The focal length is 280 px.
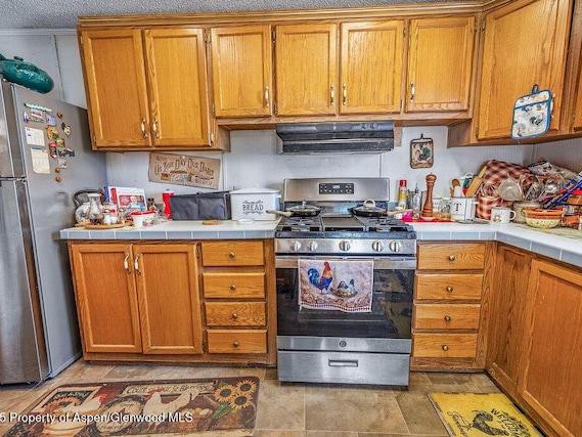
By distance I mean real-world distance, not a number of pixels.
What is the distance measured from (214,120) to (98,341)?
1.62 metres

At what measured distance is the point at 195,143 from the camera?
6.30ft

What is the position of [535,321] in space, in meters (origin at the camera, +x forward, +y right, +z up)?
(1.31, 1.14, -0.48)

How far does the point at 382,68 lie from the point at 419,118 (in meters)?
0.40

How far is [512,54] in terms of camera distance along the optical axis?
5.19 feet

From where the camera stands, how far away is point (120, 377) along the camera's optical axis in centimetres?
177

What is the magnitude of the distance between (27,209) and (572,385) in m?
2.72

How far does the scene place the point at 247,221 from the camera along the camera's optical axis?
1888mm

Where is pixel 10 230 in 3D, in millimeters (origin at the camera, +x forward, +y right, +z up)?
(1542, -1521, -66)

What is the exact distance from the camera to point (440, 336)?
66.0 inches

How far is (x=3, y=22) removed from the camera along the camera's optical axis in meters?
2.02

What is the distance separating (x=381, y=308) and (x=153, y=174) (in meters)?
1.99

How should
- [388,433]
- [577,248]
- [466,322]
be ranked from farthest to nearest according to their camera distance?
[466,322] → [388,433] → [577,248]

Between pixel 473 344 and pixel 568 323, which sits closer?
pixel 568 323

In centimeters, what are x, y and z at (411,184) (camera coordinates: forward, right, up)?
(219, 94, 26)

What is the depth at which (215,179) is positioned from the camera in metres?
2.28

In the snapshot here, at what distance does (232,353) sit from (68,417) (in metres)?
0.86

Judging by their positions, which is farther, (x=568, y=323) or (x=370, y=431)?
(x=370, y=431)

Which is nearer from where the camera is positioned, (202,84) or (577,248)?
(577,248)

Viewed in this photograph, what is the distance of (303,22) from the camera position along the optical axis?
1742mm

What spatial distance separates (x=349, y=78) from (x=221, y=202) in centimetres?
120

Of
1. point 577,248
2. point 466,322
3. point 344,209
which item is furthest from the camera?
point 344,209

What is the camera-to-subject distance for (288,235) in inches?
61.3
